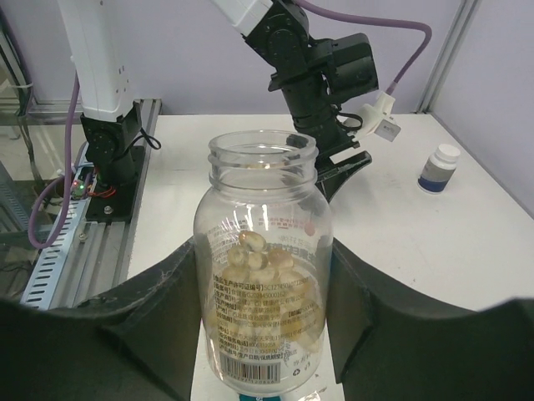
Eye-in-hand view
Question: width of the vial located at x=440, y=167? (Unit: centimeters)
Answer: About 5.1 centimeters across.

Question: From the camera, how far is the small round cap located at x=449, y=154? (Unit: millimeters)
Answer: 571 millimeters.

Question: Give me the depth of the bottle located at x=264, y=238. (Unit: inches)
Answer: Approximately 4.1 inches.

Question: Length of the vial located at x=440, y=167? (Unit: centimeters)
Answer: Estimated 9.3 centimeters.

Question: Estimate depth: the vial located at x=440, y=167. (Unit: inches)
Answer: The camera is 23.0 inches from the vial located at x=440, y=167.

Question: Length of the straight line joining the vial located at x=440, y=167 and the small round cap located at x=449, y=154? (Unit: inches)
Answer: Best guess: 1.1 inches.

